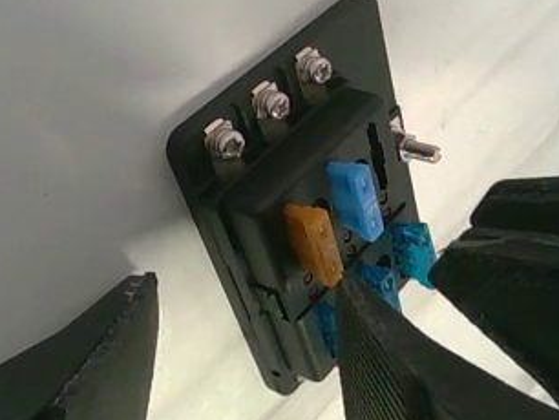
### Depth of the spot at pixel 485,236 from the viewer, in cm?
13.5cm

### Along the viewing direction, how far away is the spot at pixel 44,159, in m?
0.128m

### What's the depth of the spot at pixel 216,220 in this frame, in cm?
15.1cm

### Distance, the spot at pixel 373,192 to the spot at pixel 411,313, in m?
0.103m

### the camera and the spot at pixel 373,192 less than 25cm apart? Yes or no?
yes

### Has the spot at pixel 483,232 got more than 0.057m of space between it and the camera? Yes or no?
yes

